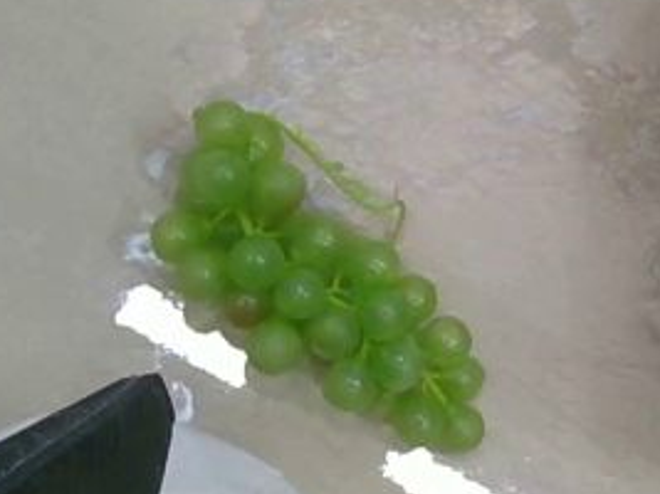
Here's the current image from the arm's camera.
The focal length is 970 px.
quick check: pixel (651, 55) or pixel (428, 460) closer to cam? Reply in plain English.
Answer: Pixel (428, 460) is closer.
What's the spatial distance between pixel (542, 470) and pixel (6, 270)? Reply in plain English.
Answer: Roughly 20.7 cm in a straight line.
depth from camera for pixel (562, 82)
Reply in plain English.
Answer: It's 40.3 cm away.
